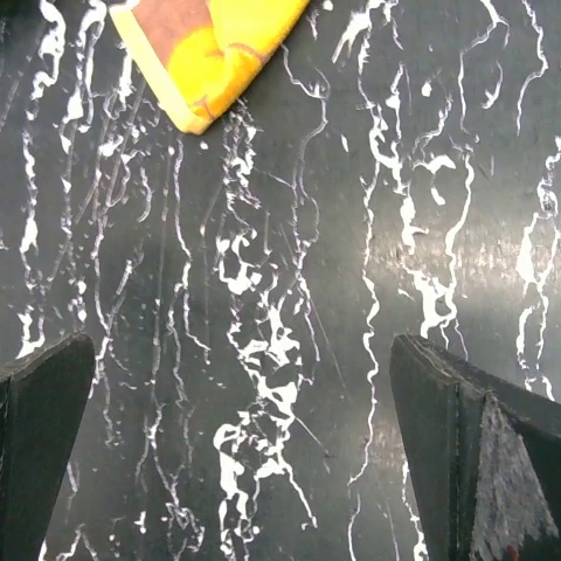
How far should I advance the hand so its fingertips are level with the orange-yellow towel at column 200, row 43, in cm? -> Depth-wise, along the approach, the orange-yellow towel at column 200, row 43 lies in front of the fingers by 27.5 centimeters.
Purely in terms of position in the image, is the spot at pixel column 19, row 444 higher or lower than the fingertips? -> The spot at pixel column 19, row 444 is lower in the image.
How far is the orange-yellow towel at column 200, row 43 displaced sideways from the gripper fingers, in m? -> To line the gripper up with the orange-yellow towel at column 200, row 43, it needs to move 0.034 meters to the left.
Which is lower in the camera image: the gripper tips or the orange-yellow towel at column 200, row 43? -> The gripper tips are lower in the camera image.
